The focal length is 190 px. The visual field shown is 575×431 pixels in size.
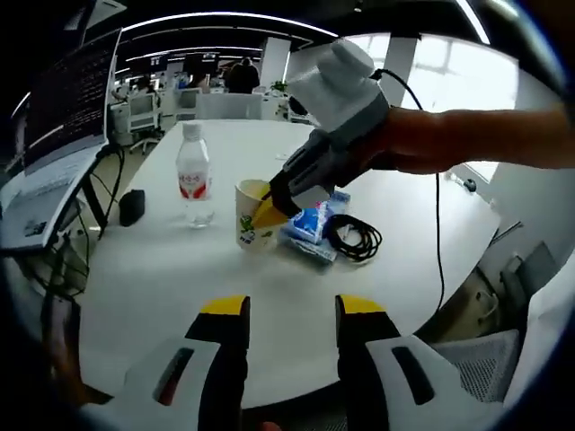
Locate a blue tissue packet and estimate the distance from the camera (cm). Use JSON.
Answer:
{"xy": [314, 224], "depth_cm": 33.3}

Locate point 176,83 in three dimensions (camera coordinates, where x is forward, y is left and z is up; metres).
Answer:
(2.284, 2.065, 2.297)

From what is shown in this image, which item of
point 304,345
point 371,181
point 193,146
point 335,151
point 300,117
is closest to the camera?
point 335,151

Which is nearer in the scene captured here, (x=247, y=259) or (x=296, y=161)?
(x=296, y=161)

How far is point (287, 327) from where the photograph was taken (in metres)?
0.202

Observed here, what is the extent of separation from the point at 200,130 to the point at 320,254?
0.248 meters

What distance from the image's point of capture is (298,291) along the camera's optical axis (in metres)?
0.246

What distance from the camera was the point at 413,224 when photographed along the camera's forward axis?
437 mm

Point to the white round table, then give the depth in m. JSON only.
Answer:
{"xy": [180, 278], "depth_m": 0.218}

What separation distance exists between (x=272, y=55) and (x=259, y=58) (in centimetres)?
41.2

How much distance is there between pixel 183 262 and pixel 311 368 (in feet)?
0.730

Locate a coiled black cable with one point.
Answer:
(354, 238)

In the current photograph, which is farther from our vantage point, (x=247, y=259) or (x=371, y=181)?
(x=371, y=181)

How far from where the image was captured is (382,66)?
2.374 m

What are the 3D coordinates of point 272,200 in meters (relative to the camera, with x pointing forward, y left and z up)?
(0.184, 0.020, 0.013)

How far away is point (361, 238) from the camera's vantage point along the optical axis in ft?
1.164

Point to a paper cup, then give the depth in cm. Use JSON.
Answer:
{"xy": [252, 220], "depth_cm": 21.1}

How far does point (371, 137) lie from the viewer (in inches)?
5.36

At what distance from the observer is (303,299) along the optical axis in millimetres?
237

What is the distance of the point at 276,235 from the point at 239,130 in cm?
72.1

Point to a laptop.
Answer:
[54,135]

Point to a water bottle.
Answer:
(194, 175)

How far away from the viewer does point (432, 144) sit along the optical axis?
11.6 centimetres
